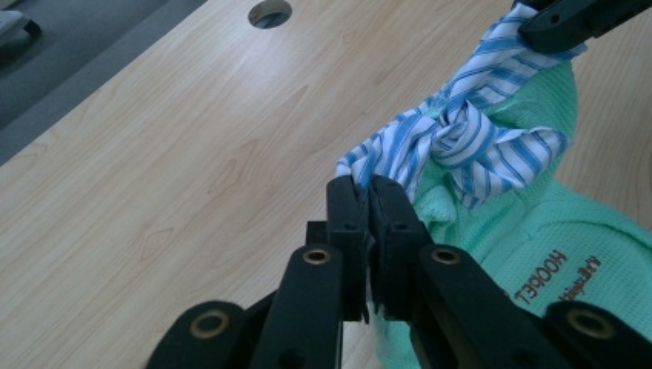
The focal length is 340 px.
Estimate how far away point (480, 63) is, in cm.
10.6
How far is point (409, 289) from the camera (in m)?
0.076
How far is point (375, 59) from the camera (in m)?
0.315
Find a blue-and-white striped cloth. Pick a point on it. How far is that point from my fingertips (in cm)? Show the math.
Where the fingertips would meet: at (354, 206), depth ≈ 11.4 cm
Blue-and-white striped cloth: at (492, 157), depth ≈ 11.2 cm
Ahead = object depth − fingertip depth = 11.2 − 11.4 = -0.2 cm
Right of the fingertips ≈ 4.7 cm
Down from the fingertips ≈ -1.7 cm
Total distance = √(ahead² + right² + down²) = √((-0.2)² + 4.7² + (-1.7)²) = 5.0 cm
